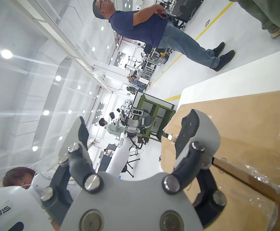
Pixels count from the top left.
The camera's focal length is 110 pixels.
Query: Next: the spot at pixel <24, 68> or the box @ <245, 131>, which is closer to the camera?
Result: the box @ <245, 131>
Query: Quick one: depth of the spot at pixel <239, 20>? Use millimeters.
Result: around 1180 mm
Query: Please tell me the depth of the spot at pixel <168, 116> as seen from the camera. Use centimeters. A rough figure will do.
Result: around 197 cm
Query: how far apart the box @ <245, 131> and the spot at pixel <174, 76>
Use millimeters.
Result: around 3009 mm
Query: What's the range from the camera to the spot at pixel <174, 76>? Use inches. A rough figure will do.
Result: around 112 in
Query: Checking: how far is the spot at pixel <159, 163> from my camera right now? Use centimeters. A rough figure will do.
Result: around 198 cm
